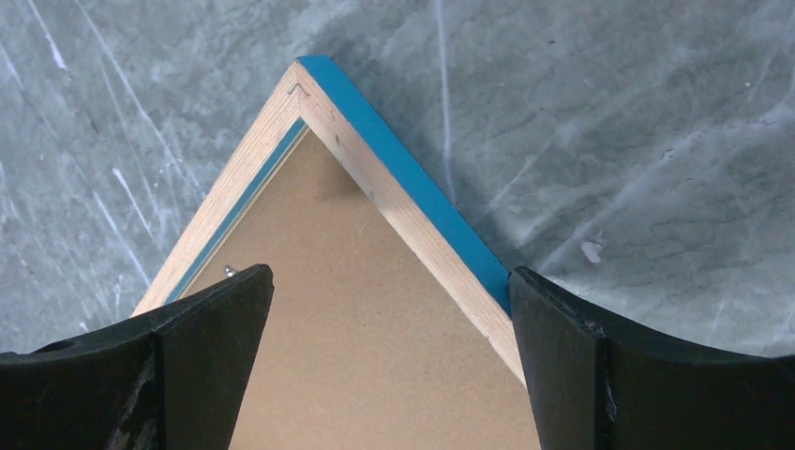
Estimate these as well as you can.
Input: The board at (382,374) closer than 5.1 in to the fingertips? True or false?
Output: true
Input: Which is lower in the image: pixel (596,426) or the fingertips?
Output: pixel (596,426)
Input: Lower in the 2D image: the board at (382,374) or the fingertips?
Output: the board at (382,374)
